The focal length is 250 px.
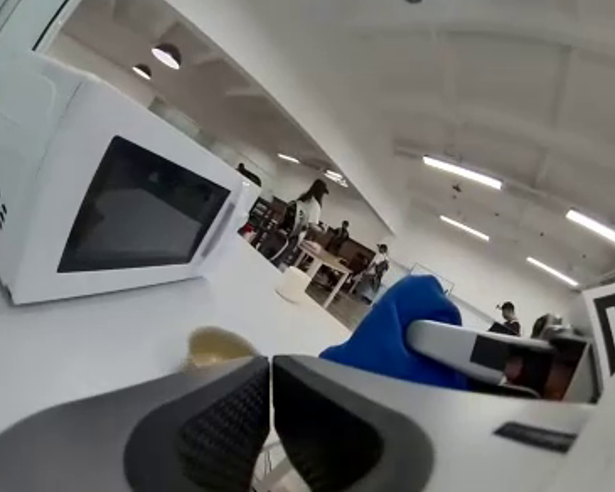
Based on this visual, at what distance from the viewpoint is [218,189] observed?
1.378 ft

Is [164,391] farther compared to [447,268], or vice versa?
[447,268]

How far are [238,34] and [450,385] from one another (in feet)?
9.941

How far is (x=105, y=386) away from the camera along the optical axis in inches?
7.74

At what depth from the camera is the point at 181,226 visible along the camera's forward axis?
38.6 centimetres

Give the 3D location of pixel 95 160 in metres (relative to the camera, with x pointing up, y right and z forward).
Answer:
(0.081, -0.199, 0.181)

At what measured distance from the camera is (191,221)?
1.323ft

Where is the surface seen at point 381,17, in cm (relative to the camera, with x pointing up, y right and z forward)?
(250.7, 93.7, 223.3)

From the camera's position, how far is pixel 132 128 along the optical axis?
7.87 inches

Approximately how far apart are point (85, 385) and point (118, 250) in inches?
6.89

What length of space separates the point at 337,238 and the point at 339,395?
485.3 centimetres

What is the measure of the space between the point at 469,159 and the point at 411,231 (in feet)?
7.326

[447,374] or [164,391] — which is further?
[447,374]

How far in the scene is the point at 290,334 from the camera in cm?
61.6

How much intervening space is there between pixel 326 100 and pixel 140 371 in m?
3.648

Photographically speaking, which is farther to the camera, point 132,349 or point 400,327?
point 132,349

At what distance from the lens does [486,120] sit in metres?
2.917

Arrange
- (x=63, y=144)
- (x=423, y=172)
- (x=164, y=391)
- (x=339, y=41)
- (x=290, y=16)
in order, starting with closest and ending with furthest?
(x=164, y=391)
(x=63, y=144)
(x=290, y=16)
(x=339, y=41)
(x=423, y=172)

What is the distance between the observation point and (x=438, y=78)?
272.6 cm

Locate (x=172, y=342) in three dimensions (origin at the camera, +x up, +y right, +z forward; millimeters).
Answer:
(-148, -195, 330)

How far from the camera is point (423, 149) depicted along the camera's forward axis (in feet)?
13.935

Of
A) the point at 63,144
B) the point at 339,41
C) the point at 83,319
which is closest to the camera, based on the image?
the point at 63,144

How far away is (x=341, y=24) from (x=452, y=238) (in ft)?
15.407
